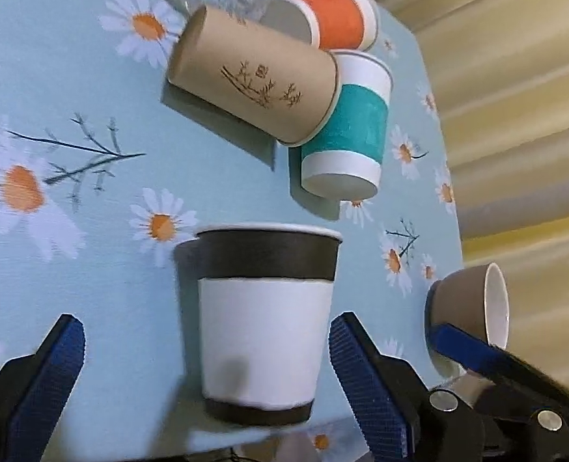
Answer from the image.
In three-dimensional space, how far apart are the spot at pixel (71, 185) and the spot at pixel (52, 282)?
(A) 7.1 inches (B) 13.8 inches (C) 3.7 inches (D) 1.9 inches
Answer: D
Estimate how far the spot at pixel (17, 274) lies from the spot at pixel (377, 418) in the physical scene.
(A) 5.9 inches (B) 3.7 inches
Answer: A
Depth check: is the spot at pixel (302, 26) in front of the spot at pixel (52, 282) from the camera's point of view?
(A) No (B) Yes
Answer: A
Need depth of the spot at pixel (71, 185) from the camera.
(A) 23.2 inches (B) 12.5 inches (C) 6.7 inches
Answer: C
